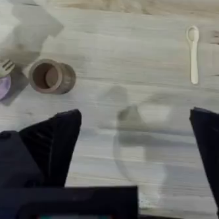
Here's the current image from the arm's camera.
**Find the distance between the spoon at pixel (193,51) and the camera.**
461 millimetres

**Tell me how wide the cup at pixel (51,76) is.**
55 millimetres

**How long is the cup at pixel (51,76), measured along its longest visible side?**
84 millimetres

